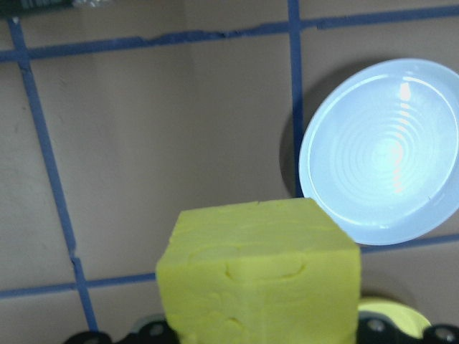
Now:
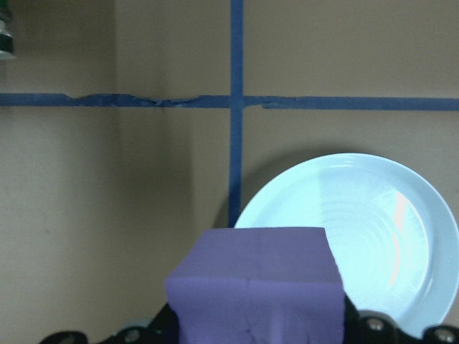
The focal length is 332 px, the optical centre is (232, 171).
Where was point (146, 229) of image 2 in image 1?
[224, 150]
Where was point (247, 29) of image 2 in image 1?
out of view
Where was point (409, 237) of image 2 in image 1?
[442, 128]
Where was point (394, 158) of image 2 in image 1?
[430, 62]
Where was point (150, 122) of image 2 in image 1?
[219, 53]
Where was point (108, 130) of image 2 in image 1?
[183, 65]
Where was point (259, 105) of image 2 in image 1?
[315, 27]
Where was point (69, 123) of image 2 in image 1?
[147, 63]
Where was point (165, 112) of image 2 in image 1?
[232, 43]
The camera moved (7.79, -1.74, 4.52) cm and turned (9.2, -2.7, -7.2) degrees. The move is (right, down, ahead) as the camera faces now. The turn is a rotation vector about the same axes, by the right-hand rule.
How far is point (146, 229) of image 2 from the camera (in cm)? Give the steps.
Match in image 1: (224, 150)
Lens distortion: small
Corrected for the turn = (224, 150) rotated by (-9.2, 2.7, 7.2) degrees = (239, 203)
Parallax in x = 239 - 146 = 93 px
Pixels from centre = 239 - 232 = 7 px
Depth = (focal length * move right - pixels from centre * move ahead) / parallax = (332 * 7.79 - 7 * 4.52) / 93 = (2586.28 - 31.64) / 93 = 2554.64 / 93 = 27.5 cm
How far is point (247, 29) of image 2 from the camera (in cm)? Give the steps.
Match in image 1: out of view, so can't triangulate
Depth ~ 25.3 cm
